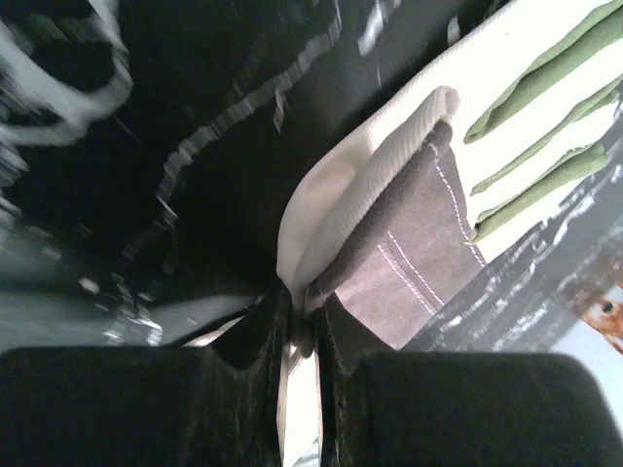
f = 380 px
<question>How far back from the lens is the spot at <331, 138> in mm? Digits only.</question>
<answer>120</answer>
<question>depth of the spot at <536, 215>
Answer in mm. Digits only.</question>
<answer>203</answer>
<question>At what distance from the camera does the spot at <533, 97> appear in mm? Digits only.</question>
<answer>143</answer>
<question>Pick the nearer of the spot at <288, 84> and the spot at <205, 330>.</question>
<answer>spot at <288, 84></answer>
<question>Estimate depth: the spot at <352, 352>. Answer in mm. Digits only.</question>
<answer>76</answer>
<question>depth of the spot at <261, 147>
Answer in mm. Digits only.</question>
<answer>109</answer>
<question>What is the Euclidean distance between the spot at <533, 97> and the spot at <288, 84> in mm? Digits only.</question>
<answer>101</answer>
